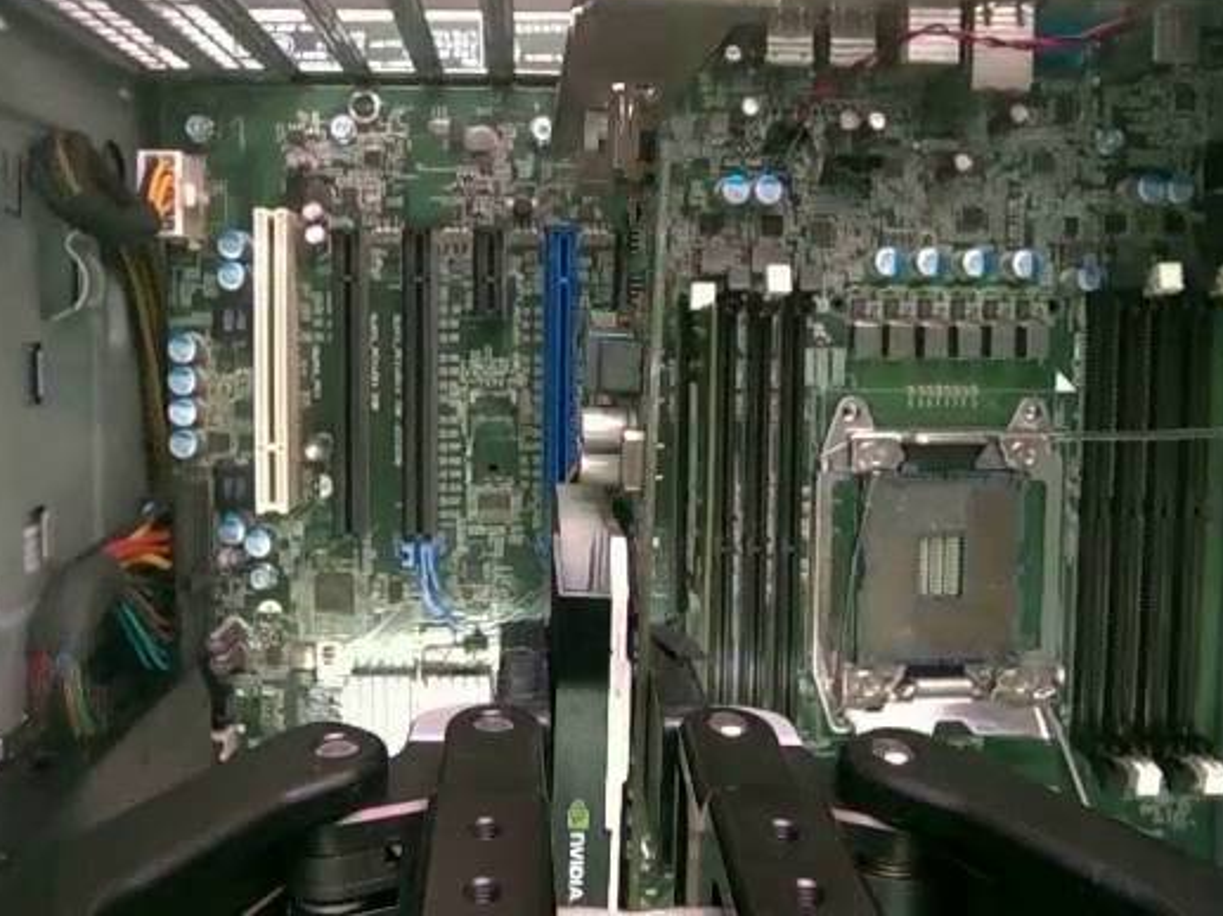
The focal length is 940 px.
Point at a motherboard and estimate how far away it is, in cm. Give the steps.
Position in the image: (874, 342)
Opposite edges: (176, 456), (1217, 446)
Size in pixels = √((1217 − 176)² + (456 − 446)²) = 1041 px
True size ≈ 31.2 cm
Distance from the camera = focal length × true size / size in pixels = 940 × 31.2 / 1041 = 28.2 cm
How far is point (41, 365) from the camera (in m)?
0.22
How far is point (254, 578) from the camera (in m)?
0.27
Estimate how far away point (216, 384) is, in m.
0.27
